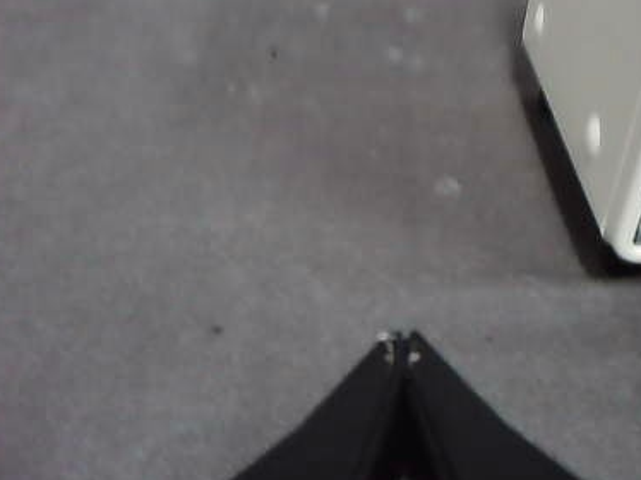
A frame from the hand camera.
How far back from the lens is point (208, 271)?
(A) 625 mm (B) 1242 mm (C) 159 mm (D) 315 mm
D
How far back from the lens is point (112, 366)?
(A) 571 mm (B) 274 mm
B
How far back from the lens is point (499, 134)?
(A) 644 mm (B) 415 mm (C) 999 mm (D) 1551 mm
B
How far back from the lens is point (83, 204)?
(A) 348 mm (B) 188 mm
A
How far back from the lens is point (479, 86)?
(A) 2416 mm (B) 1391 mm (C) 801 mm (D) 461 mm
D
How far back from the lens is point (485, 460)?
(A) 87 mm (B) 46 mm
A
